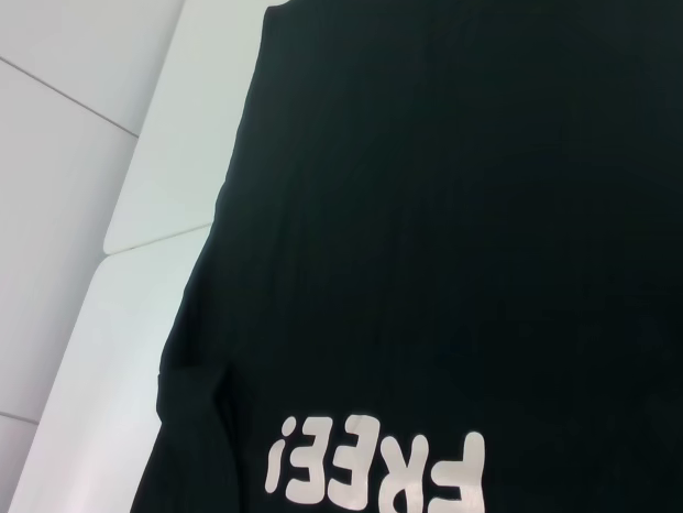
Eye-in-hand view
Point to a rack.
I can't find the rack in this picture.
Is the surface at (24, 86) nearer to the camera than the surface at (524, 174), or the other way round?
the surface at (524, 174)
